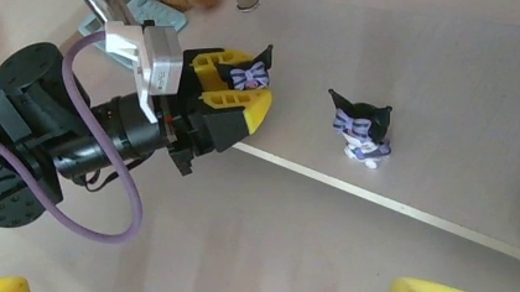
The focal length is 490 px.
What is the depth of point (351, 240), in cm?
42.3
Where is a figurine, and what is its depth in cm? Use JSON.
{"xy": [362, 123], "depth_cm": 35.3}
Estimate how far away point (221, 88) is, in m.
0.43
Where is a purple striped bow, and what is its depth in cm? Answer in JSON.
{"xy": [251, 78], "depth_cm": 42.1}
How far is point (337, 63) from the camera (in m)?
0.47
